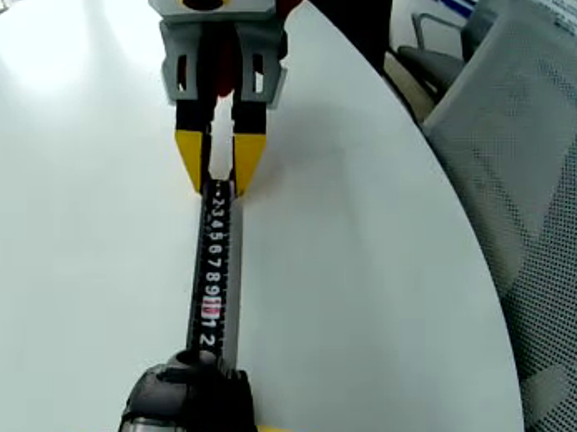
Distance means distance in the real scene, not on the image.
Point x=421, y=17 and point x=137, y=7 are 57.7 in apart.
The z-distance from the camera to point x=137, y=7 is 27.8 in.
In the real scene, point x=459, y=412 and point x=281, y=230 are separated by 6.9 in, point to point.
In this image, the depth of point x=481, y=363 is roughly 8.0 in.
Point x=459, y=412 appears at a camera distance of 7.0 in.
